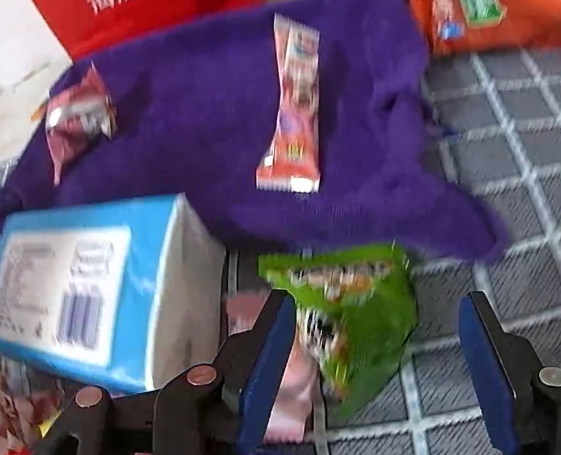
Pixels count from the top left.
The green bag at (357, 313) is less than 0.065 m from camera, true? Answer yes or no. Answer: No
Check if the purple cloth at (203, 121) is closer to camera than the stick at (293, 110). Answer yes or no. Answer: No
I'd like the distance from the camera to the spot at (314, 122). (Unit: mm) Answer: 234
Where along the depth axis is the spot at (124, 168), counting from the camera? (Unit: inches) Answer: 11.4
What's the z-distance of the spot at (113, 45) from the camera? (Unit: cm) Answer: 36.1
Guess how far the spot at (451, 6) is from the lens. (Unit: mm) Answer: 228
